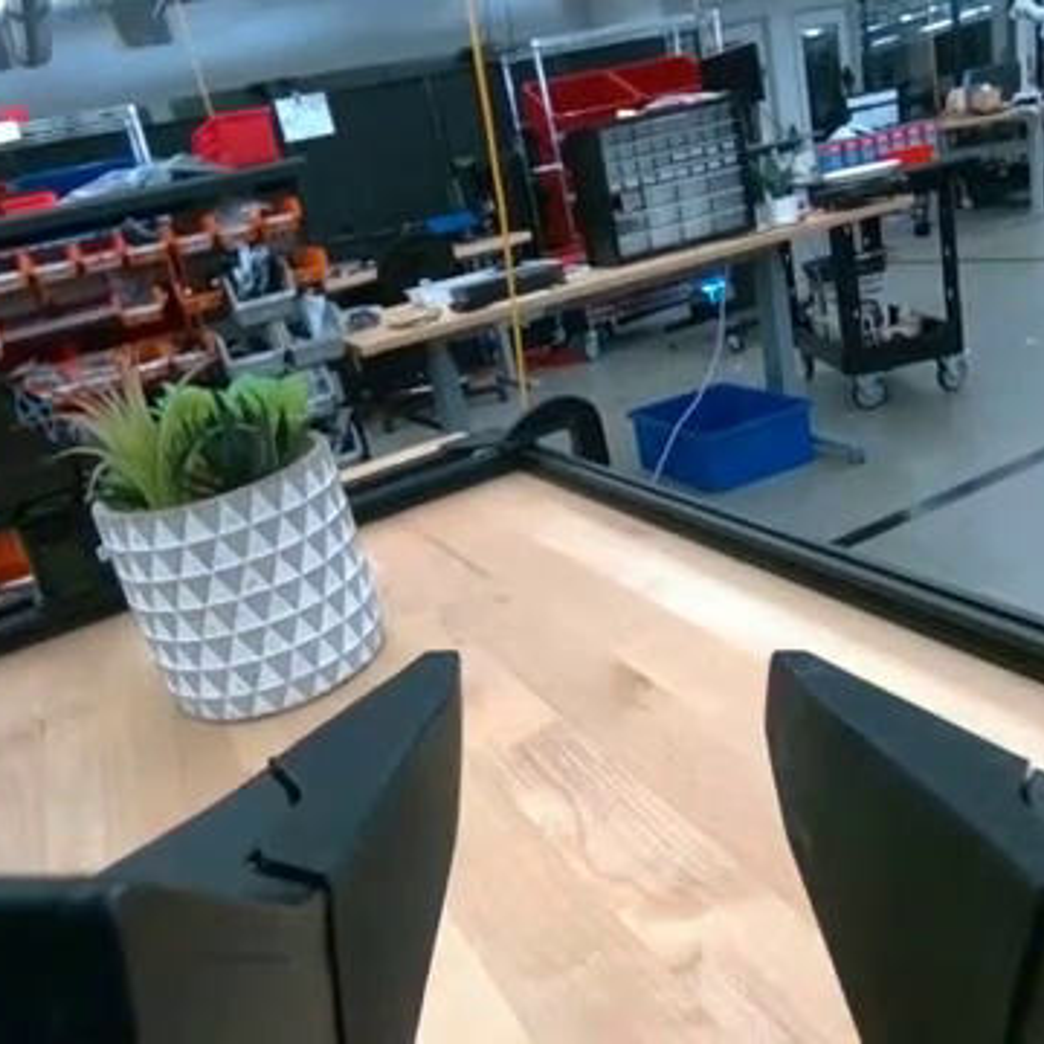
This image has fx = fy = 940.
Estimate the actual length of the potted plant at [221, 517]. In centimeters, please. Answer in JSON.
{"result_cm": 17.8}
